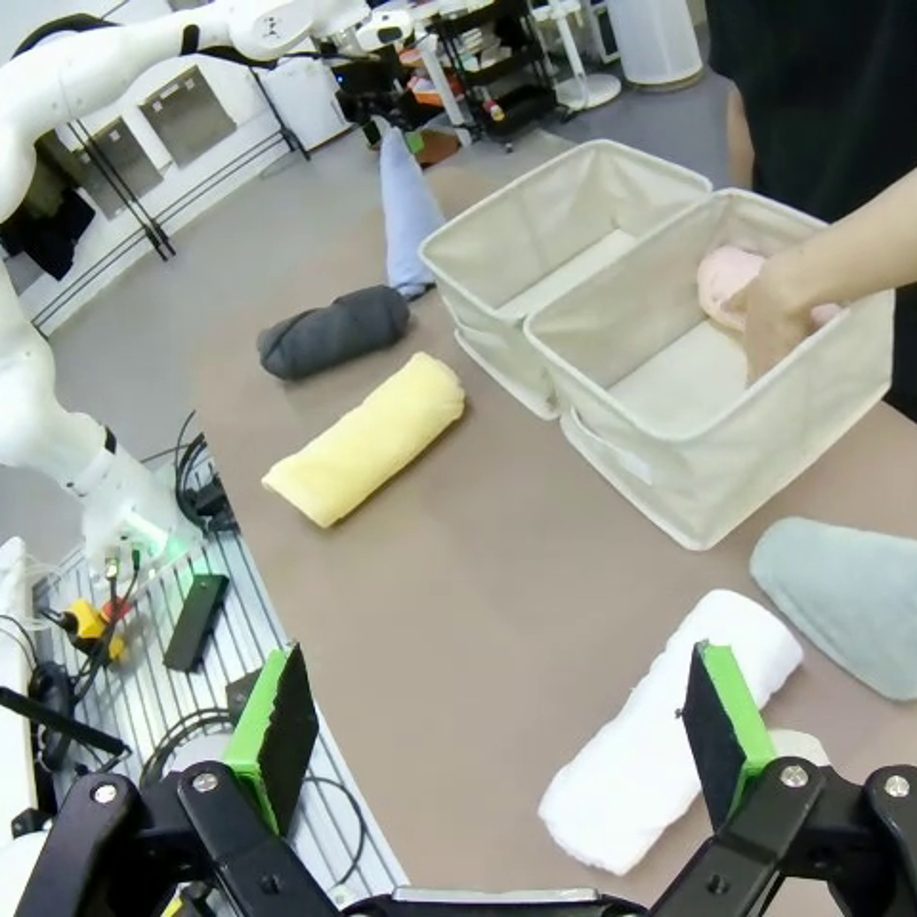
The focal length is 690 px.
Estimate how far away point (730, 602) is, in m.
0.464
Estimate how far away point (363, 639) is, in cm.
64.2
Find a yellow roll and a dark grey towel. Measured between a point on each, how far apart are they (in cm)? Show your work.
Yellow roll: at (337, 472), depth ≈ 70.0 cm
Dark grey towel: at (365, 319), depth ≈ 85.9 cm
Difference in the image plane ≈ 19.5 cm
Depth difference = 85.9 − 70.0 = 15.9 cm
Total distance = √(difference in the image plane² + depth difference²) = √(19.5² + 15.9²) = 25.2 cm
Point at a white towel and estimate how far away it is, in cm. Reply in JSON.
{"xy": [629, 784], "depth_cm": 41.5}
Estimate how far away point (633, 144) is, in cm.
272.0
